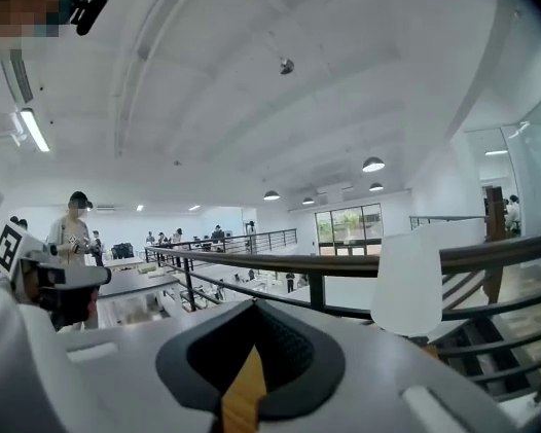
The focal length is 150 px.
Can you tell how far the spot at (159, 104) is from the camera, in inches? The distance from the camera to the spot at (159, 104) is 83.0 inches.
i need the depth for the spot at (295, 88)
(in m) The spot at (295, 88) lies at roughly 2.402 metres from the camera.
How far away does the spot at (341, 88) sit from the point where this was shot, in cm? The spot at (341, 88) is at a depth of 234.9 centimetres.
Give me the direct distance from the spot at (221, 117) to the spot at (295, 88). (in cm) The distance separating the spot at (221, 117) and the spot at (295, 88) is roughly 158.2 centimetres.
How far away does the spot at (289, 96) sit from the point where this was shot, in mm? The distance from the camera to the spot at (289, 96) is 2576 millimetres.
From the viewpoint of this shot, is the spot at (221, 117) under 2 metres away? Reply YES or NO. NO.
